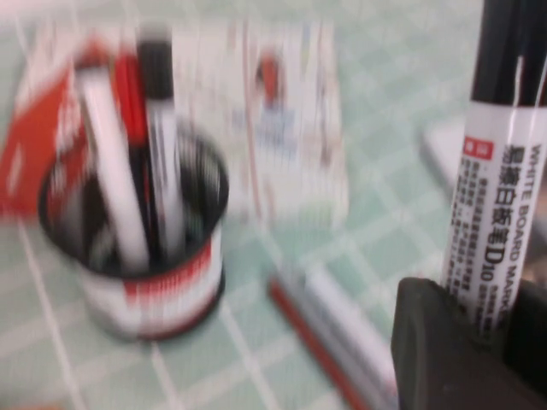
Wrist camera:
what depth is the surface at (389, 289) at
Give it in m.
About 0.350 meters
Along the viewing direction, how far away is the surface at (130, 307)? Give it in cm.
About 27.4 centimeters
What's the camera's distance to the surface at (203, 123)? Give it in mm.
About 429 millimeters
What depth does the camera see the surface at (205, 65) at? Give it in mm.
About 472 millimeters
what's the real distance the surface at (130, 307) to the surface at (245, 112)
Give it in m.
About 0.217 meters
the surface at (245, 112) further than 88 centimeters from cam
No
